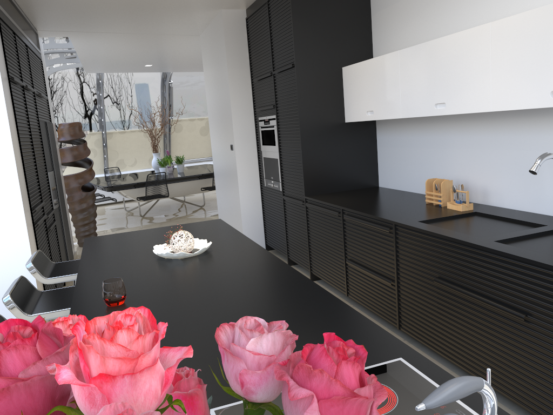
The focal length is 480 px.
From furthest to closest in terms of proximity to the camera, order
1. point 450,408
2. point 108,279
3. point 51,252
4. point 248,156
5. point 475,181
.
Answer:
point 248,156 → point 51,252 → point 475,181 → point 108,279 → point 450,408

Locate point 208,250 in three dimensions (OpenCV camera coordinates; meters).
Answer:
(-0.40, 0.25, 2.79)

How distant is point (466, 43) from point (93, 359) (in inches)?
128

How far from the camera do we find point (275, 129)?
5094 mm

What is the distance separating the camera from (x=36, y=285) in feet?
12.5

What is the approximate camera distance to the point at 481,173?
349 cm

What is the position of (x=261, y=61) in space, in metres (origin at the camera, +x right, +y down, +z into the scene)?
(-0.17, -1.62, 5.31)

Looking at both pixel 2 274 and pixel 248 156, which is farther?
pixel 248 156

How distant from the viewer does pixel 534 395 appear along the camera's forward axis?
2.26 m

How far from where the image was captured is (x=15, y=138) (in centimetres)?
379

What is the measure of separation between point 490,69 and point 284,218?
2.81m

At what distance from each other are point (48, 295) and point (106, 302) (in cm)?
80

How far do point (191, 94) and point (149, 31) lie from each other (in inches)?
239

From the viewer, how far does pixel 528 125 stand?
10.0 ft

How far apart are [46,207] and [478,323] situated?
4.10m

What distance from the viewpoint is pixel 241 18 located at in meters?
5.57

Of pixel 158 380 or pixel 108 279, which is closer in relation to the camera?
pixel 158 380

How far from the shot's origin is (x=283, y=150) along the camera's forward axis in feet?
16.4

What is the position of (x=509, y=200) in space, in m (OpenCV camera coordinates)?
(1.60, -0.05, 3.28)

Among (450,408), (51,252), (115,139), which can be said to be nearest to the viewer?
(450,408)

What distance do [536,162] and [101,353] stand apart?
9.16 ft

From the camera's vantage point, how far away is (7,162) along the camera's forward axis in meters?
3.64
